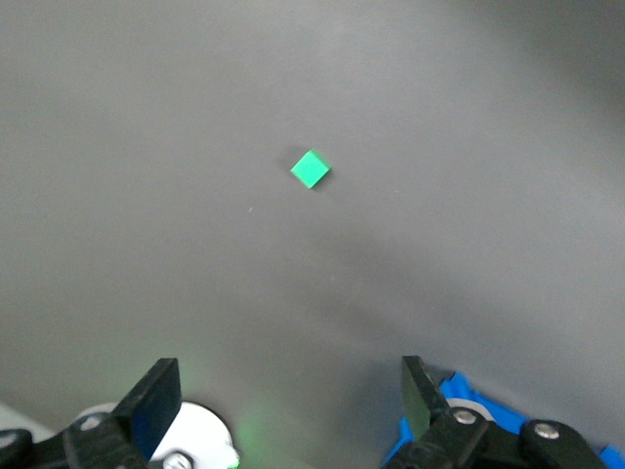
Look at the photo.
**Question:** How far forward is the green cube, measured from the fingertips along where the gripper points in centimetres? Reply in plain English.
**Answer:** Looks like 34.3 cm.

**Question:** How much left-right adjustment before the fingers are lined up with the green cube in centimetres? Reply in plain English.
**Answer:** Best guess: 0.4 cm right.

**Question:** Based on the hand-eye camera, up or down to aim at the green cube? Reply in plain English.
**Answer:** In the picture, up.

